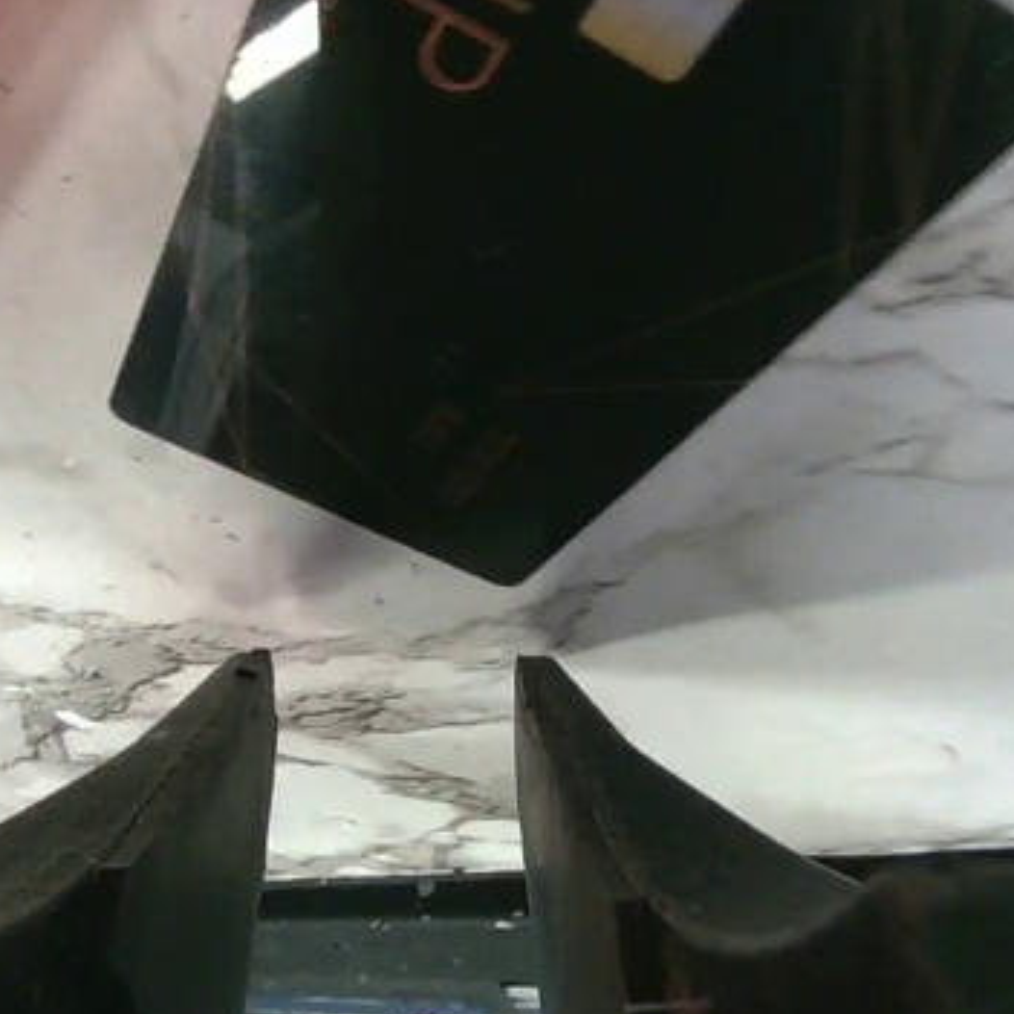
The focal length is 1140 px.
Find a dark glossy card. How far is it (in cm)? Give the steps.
Location: (587, 105)
Edges: (244, 46), (834, 305)
Size in the image = √((834 − 244)² + (305 − 46)²) = 644 px
Real size ≈ 5.4 cm
Distance from the camera = focal length × real size ÷ size in the image = 1140 × 5.4 ÷ 644 = 9.6 cm
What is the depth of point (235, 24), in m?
0.088
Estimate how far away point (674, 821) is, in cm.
8.9
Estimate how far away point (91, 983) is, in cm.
7.1
